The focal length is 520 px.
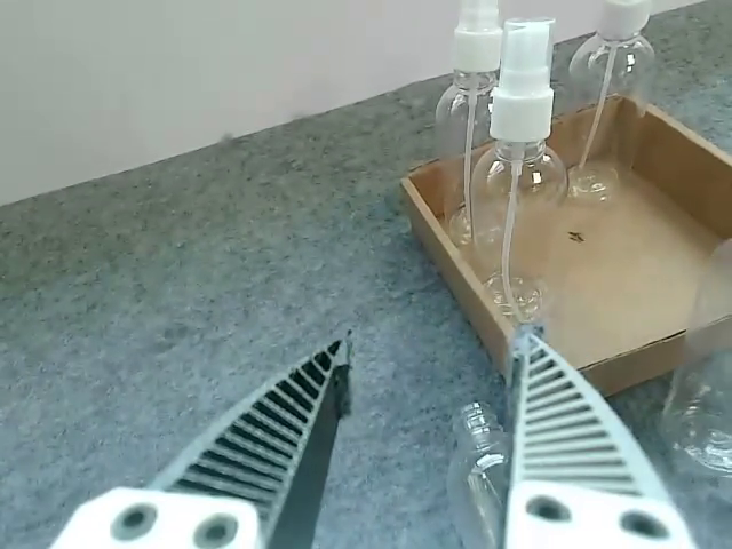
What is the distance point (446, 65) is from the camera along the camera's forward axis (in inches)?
17.52

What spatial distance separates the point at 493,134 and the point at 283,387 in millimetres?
142

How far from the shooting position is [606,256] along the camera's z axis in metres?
0.288

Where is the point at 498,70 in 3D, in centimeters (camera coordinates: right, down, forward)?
(6.2, -9.5, 24.2)

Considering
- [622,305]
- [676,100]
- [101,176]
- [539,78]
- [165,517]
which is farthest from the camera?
[101,176]

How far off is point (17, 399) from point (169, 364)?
0.298 ft

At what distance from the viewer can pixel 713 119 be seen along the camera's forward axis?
0.349 meters

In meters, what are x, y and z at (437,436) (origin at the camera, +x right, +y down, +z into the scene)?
(0.033, 0.075, 0.239)

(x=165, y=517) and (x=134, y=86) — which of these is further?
(x=134, y=86)

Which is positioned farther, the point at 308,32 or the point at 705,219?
the point at 308,32

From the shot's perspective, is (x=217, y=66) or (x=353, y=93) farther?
(x=353, y=93)

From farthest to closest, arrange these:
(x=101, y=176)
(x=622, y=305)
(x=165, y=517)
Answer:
(x=101, y=176), (x=622, y=305), (x=165, y=517)

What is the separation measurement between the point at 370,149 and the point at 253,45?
0.120m

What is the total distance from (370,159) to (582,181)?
5.89 inches

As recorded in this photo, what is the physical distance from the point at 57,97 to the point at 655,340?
42.7 centimetres

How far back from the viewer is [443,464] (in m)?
0.230

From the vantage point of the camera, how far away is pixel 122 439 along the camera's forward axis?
10.53 inches

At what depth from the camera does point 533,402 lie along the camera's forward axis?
0.100 m

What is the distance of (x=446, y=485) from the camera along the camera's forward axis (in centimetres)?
22.4

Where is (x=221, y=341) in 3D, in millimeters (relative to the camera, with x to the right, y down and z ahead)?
(-83, 39, 298)

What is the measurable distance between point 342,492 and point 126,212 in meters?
0.281

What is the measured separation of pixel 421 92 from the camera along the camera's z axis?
0.437 metres

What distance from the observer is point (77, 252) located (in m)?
0.377
